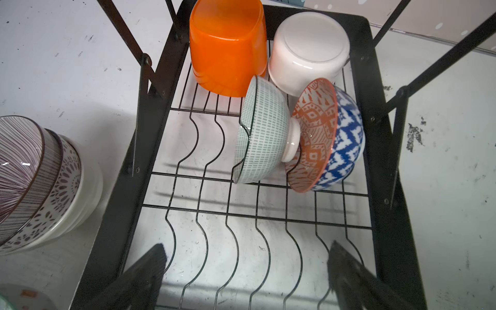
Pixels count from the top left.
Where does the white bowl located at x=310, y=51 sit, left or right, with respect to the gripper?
From what I can see, right.
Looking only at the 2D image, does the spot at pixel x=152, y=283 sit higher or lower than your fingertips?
The spot at pixel x=152, y=283 is lower in the 2D image.
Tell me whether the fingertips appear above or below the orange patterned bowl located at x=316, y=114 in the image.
In the image, the fingertips are below the orange patterned bowl located at x=316, y=114.
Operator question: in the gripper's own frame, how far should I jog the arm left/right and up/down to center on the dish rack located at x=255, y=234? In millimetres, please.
Move the gripper 13 mm right and 94 mm down.
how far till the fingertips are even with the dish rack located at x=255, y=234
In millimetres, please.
Roughly 88 mm ahead of the tips.
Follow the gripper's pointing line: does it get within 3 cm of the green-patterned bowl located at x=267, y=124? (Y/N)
N
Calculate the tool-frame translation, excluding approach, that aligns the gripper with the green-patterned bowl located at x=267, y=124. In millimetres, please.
It's 20 mm right and 41 mm up.
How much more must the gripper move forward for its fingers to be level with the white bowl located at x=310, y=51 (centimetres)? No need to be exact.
Looks like 19 cm.
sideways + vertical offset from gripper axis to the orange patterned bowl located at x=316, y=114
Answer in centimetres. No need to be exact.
It's 9 cm right and 3 cm up.
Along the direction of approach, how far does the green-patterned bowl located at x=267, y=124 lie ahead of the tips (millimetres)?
Around 81 mm to go.
